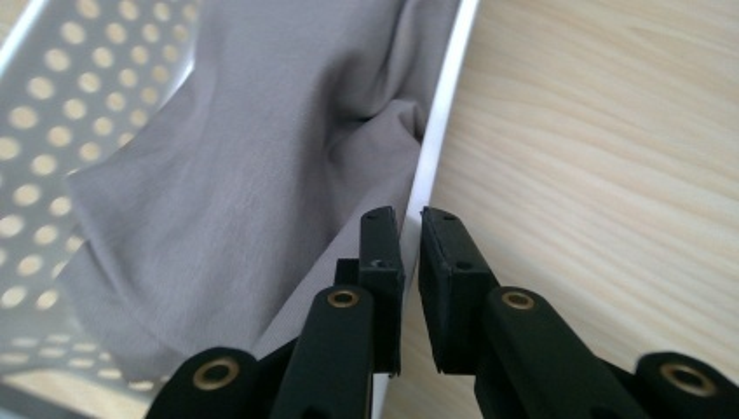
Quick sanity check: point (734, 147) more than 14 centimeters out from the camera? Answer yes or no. Yes.
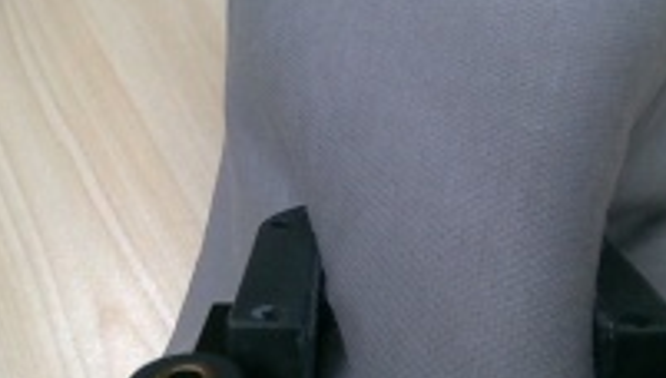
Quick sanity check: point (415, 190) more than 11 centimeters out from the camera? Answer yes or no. No.
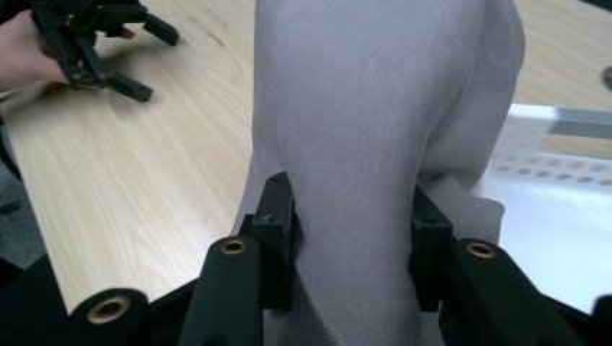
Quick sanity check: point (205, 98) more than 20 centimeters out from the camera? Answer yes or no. Yes.
